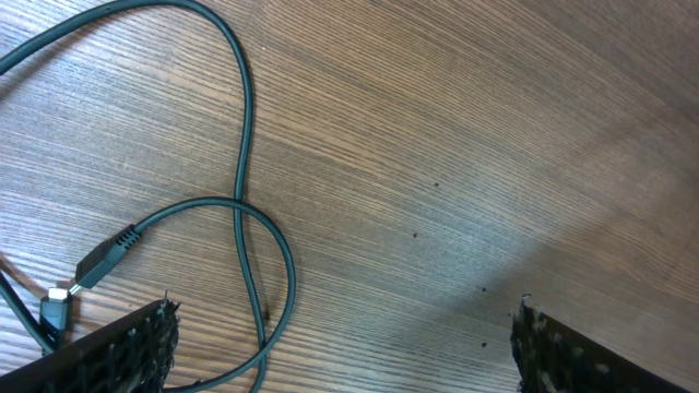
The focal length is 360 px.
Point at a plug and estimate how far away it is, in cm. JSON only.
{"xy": [103, 258], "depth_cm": 20.7}
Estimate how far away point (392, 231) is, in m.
0.27
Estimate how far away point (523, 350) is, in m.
0.09
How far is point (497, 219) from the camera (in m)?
0.29
